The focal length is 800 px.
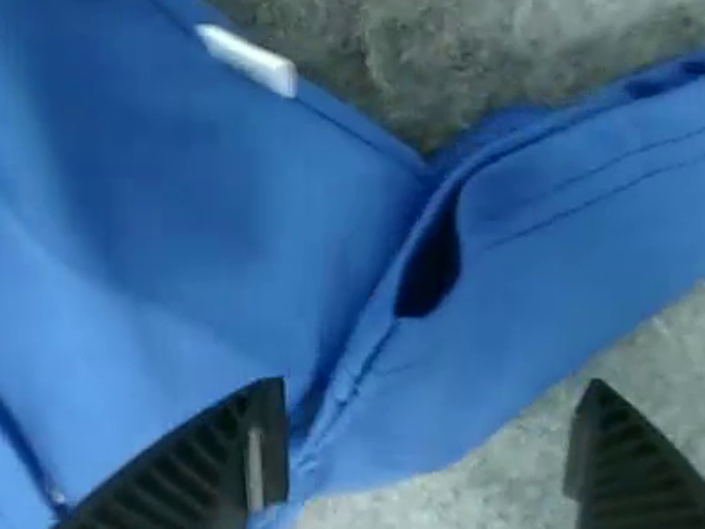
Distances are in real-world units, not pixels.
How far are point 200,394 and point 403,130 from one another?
7.4 centimetres

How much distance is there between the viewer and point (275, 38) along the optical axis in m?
0.16

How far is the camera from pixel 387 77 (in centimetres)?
16.7

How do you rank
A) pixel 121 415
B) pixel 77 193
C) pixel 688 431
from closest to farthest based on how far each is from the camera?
pixel 77 193, pixel 121 415, pixel 688 431

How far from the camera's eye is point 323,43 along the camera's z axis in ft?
0.54

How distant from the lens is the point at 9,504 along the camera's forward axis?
7.56 inches

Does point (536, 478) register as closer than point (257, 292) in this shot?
No

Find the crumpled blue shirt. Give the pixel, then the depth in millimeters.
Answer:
(120, 193), 161 millimeters

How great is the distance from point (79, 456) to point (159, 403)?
0.089ft

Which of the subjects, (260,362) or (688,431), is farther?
(688,431)

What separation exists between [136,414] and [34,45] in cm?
8.2

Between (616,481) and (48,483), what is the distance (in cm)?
14.0

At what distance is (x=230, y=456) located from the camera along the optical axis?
0.363ft

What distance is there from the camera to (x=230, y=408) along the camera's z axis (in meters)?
0.12

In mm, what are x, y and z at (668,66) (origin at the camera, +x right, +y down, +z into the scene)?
(63, -39, 162)

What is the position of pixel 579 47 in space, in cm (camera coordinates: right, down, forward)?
(4.7, -4.5, 16.7)

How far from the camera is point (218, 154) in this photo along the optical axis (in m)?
0.16

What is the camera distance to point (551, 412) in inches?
7.97
